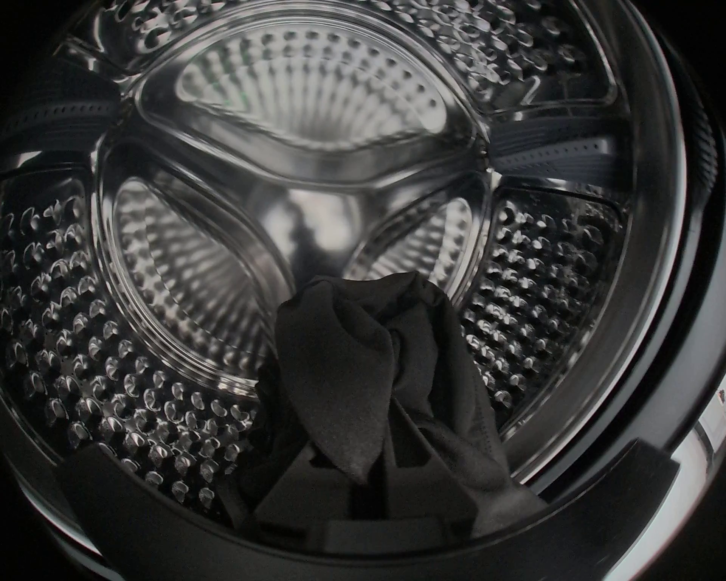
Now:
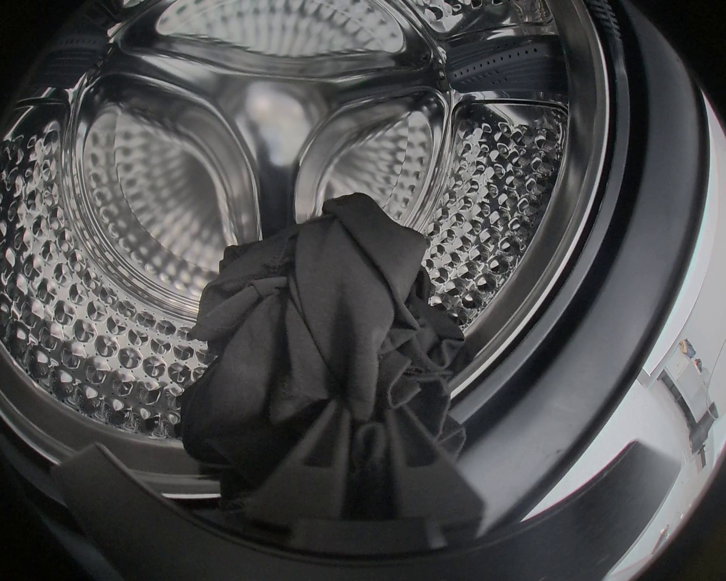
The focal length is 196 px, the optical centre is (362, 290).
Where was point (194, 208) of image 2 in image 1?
[229, 302]
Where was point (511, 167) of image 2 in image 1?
[549, 262]
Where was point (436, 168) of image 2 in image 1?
[472, 253]
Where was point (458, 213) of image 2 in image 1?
[492, 304]
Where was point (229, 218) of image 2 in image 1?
[265, 318]
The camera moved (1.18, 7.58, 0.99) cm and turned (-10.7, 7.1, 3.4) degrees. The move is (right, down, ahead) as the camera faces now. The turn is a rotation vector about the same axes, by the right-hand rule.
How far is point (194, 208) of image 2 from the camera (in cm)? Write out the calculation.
In image 1: (229, 302)
Lens distortion: too large to triangulate
Estimated depth: about 15.8 cm
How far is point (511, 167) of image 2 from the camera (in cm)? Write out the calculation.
In image 1: (549, 262)
Lens distortion: too large to triangulate
Estimated depth: about 18.8 cm
